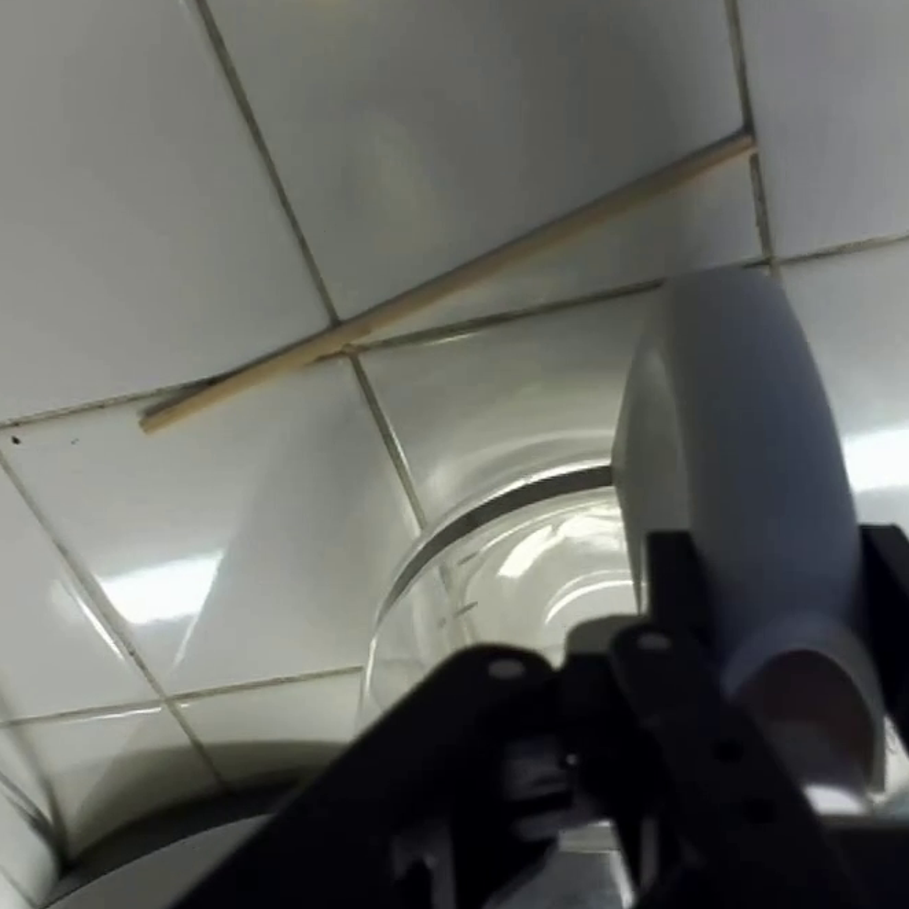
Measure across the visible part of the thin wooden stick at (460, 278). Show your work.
True span ≈ 18.1 cm
Edges: (142, 429), (754, 140)
Apparent span = √((754 - 142)² + (429 - 140)²) = 677 px
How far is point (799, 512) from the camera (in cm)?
15.3
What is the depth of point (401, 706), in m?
0.112
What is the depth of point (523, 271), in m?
0.250
